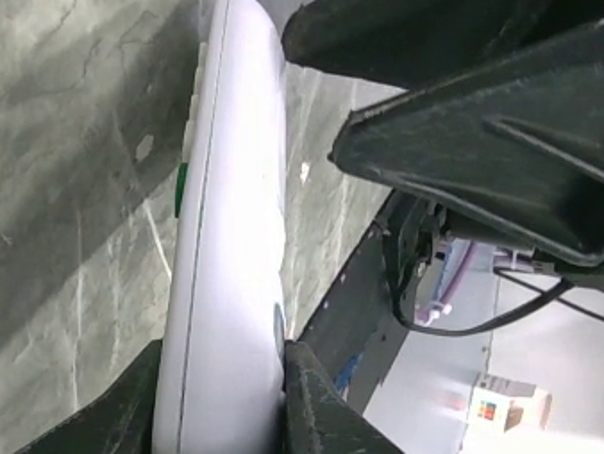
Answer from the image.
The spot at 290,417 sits 3.8 inches from the camera.
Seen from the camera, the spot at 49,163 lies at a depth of 6.1 inches.
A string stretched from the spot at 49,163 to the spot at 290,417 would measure 3.6 inches.
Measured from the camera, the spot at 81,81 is 6.3 inches away.
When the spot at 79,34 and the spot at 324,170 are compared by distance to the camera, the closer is the spot at 79,34.
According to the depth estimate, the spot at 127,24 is 6.7 inches from the camera.
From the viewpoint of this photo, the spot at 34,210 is 6.0 inches away.
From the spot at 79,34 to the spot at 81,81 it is 0.4 inches.
